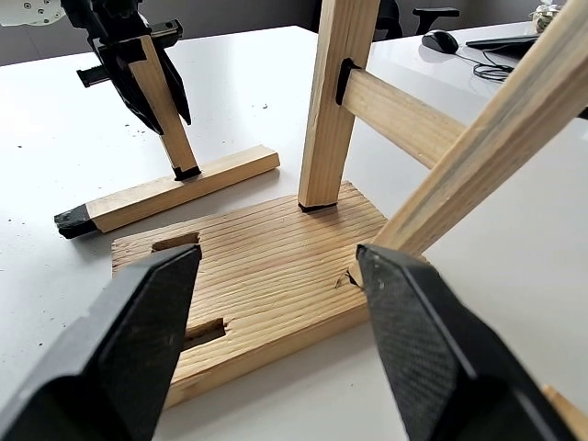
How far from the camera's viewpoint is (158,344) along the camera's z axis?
0.240 ft

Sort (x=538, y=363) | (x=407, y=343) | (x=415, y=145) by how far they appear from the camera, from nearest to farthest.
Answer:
(x=407, y=343) < (x=415, y=145) < (x=538, y=363)

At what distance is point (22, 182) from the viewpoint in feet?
1.043

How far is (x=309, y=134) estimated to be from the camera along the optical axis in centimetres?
22.5

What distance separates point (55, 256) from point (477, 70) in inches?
30.87

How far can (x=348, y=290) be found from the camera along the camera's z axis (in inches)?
8.03

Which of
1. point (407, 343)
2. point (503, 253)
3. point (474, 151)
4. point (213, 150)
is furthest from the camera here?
point (213, 150)

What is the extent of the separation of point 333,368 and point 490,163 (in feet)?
0.493

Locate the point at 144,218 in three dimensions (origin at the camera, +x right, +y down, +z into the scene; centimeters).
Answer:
(-14.7, -1.9, 28.5)

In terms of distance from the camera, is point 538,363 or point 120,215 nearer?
point 538,363

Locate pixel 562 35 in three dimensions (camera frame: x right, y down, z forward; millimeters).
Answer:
(85, -62, 83)

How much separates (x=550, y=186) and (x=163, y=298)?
1.402 ft

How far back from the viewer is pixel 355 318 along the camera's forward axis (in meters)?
0.203

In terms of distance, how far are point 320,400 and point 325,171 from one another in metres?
0.171

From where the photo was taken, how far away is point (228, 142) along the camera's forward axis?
0.381 meters

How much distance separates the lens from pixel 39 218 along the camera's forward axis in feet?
0.921

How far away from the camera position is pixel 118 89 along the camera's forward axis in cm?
25.2

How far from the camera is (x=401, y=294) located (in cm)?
7.2

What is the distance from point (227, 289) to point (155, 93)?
0.631 ft

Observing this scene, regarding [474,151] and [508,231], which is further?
[508,231]

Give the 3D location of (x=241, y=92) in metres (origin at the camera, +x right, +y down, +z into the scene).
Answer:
(-0.083, -0.253, 0.491)

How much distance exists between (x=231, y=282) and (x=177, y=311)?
0.408 ft
